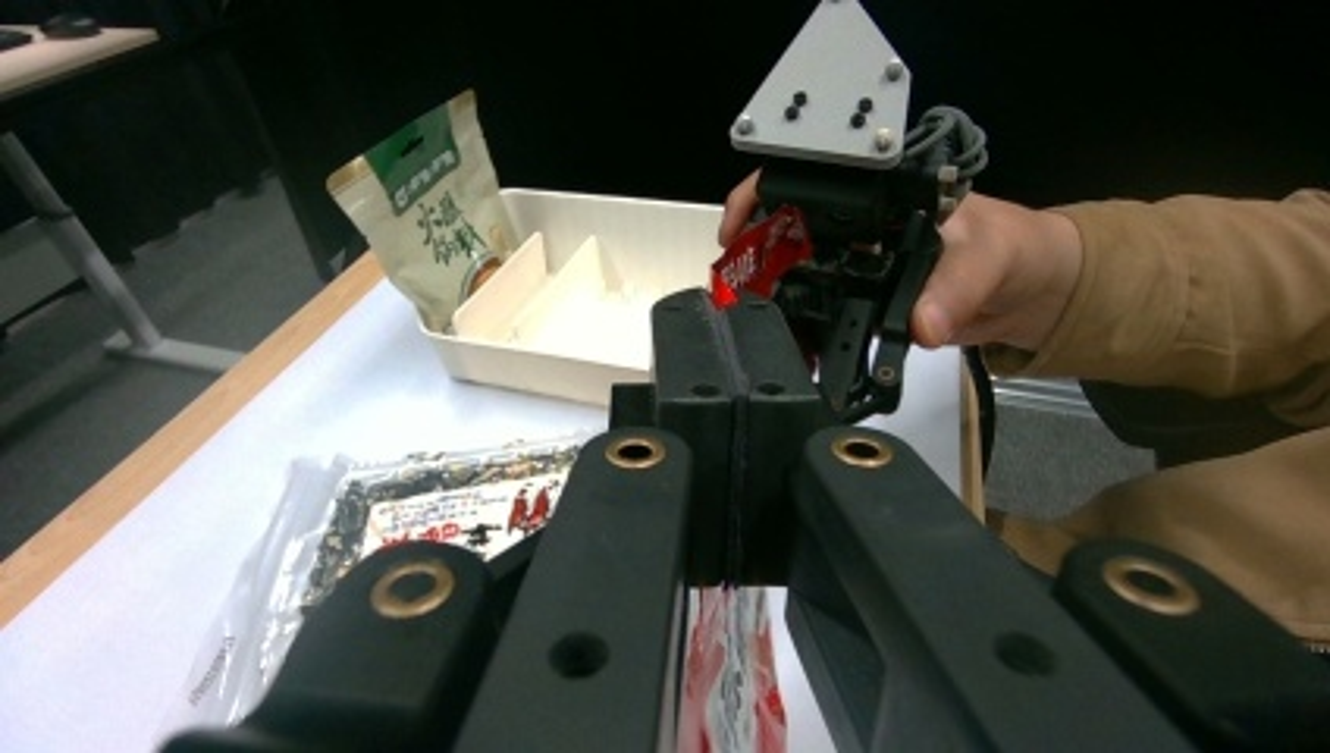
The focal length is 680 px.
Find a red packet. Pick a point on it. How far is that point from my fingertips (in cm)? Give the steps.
Where the fingertips would meet: pixel (695, 347), depth ≈ 10.8 cm
Red packet: pixel (773, 243), depth ≈ 24.8 cm
Ahead = object depth - fingertip depth = 24.8 - 10.8 = 14.0 cm
Right of the fingertips ≈ 3.5 cm
Down from the fingertips ≈ -4.4 cm
Distance = √(ahead² + right² + down²) = √(14.0² + 3.5² + (-4.4)²) = 15.1 cm
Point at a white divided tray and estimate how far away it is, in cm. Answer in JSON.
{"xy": [550, 327], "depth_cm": 51.8}
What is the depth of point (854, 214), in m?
0.236
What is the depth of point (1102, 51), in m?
0.777
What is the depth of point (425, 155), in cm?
45.9
